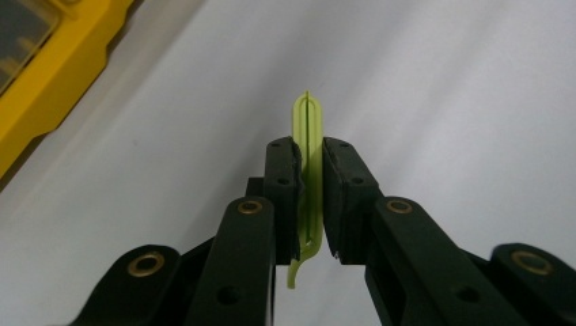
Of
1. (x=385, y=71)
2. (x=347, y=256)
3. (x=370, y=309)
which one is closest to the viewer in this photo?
(x=347, y=256)

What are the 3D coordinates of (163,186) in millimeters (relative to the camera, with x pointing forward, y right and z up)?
(162, -69, -13)

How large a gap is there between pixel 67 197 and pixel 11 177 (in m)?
0.04

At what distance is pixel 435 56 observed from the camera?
0.17 m

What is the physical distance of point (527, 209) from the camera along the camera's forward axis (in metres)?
0.15

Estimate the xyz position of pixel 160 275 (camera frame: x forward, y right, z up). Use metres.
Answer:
(0.057, -0.025, -0.022)

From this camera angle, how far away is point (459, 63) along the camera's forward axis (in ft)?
0.54

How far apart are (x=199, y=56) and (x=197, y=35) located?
13 millimetres

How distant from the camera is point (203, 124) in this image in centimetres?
16.7

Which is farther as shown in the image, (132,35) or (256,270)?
(132,35)

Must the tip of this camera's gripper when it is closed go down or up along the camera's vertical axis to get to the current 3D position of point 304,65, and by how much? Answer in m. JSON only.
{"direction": "up", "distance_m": 0.058}

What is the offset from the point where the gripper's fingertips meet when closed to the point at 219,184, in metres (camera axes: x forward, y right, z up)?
(0.049, -0.047, -0.009)

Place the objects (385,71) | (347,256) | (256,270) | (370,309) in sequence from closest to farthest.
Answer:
(256,270), (347,256), (370,309), (385,71)

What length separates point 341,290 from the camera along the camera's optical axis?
0.15 m

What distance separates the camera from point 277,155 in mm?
95

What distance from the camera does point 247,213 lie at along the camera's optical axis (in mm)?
73

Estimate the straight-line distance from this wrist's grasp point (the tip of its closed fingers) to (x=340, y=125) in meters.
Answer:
0.06

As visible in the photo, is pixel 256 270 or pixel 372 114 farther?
pixel 372 114

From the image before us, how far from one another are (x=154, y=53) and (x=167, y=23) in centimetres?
2.1

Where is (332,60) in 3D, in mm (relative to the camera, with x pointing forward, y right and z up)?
(169, 25, 59)

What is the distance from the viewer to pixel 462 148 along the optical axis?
15.7 cm

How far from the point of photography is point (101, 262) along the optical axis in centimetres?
15.7

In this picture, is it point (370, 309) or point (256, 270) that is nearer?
point (256, 270)

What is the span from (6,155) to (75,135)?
32 millimetres

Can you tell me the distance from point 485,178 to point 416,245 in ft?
0.39

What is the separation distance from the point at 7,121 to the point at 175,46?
93 mm

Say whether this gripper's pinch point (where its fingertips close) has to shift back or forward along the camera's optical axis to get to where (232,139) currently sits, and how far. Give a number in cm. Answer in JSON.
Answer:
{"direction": "forward", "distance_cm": 5.3}
